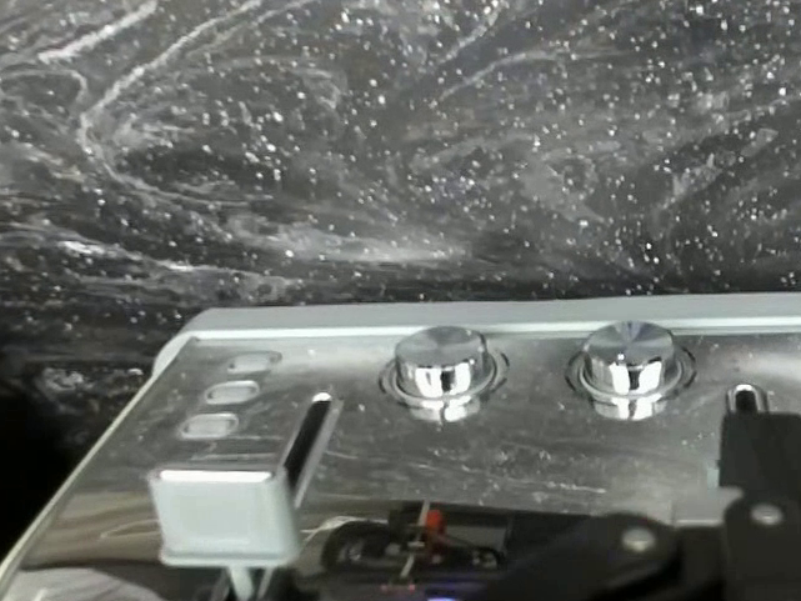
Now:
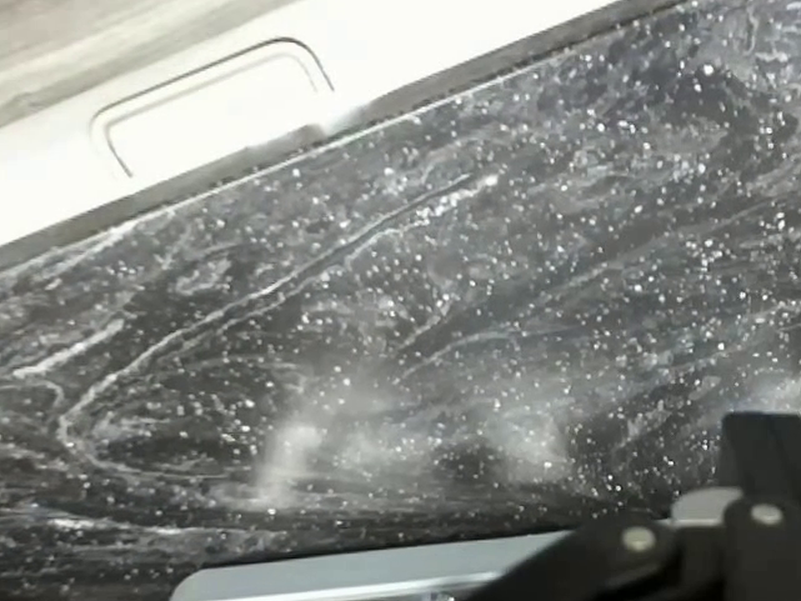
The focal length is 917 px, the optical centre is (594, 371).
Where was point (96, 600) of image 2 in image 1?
[99, 345]
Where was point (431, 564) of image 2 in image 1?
[446, 325]
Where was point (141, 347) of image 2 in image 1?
[172, 37]
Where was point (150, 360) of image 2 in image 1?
[180, 53]
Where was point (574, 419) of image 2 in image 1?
[617, 169]
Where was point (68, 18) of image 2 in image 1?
out of view
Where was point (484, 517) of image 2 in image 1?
[510, 283]
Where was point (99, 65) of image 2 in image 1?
out of view
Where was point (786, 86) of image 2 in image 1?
out of view
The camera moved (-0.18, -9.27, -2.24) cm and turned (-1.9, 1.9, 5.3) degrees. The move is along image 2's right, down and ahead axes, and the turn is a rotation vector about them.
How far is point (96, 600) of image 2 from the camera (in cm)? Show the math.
In image 1: (99, 345)
Lens distortion: small
With the camera's turn undone = (99, 345) rotated by (1.9, -1.9, -5.3) degrees = (57, 362)
Parallax in y = 362 - 600 = -238 px
Pixels from centre = 362 - 371 = -9 px
Depth = (focal length · move down - pixels from centre · move ahead) / parallax = (917 · (-9.27) - (-9) · (-2.24)) / (-238) = (-8500.59 - 20.16) / (-238) = -8520.75 / (-238) = 35.8 cm
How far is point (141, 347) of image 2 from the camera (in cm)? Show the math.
In image 1: (172, 37)
Lens distortion: small
With the camera's turn undone = (172, 37) rotated by (1.9, -1.9, -5.3) degrees = (98, 39)
Parallax in y = 39 - 347 = -308 px
Pixels from centre = 39 - 371 = -332 px
Depth = (focal length · move down - pixels from centre · move ahead) / parallax = (917 · (-9.27) - (-332) · (-2.24)) / (-308) = (-8500.59 - 743.68) / (-308) = -9244.27 / (-308) = 30.0 cm
